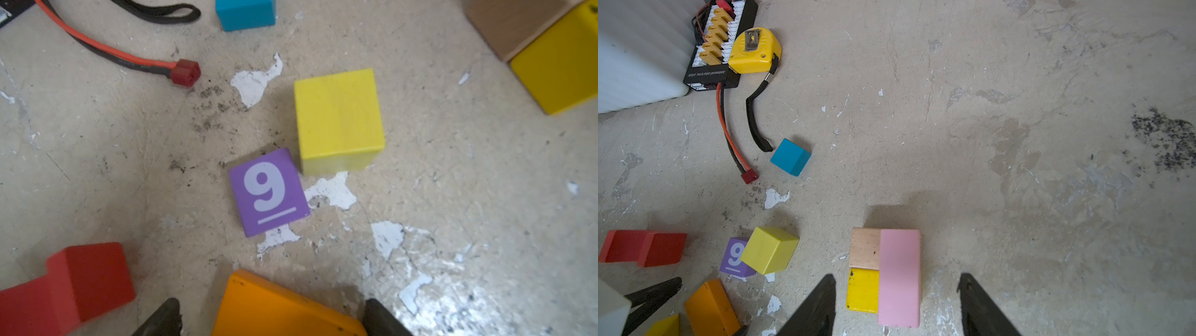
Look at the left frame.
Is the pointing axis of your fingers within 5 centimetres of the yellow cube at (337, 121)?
no
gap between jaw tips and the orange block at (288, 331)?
1.0 centimetres
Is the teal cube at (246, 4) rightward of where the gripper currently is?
no
